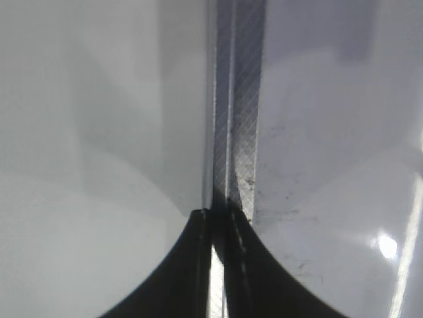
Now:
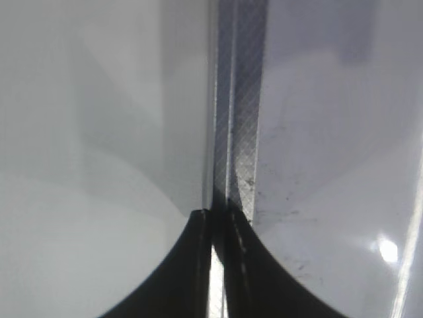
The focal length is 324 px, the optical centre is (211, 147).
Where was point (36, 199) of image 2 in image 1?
[41, 192]
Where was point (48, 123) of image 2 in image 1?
[53, 115]
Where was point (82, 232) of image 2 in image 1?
[88, 225]
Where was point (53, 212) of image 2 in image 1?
[58, 205]
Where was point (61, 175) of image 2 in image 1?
[66, 167]
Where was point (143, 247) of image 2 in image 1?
[149, 240]
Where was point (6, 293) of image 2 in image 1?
[12, 286]
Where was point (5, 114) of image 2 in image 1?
[10, 106]
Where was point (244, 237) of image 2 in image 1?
on the gripper
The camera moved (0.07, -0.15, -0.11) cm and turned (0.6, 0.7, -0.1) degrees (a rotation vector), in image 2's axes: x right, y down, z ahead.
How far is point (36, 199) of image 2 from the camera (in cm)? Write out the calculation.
Same point in image 1: (41, 192)
Lens distortion: small
With the camera's turn undone = (41, 192) rotated by (-0.6, -0.7, 0.1) degrees = (36, 195)
Parallax in y = 195 - 199 = -4 px, too small to triangulate
Depth by eye ≈ 12.2 cm
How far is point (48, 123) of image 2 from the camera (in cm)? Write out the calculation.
Same point in image 1: (53, 115)
Lens distortion: small
With the camera's turn undone = (53, 115) rotated by (-0.6, -0.7, 0.1) degrees = (48, 118)
Parallax in y = 118 - 123 = -5 px, too small to triangulate
Depth by eye ≈ 11.4 cm
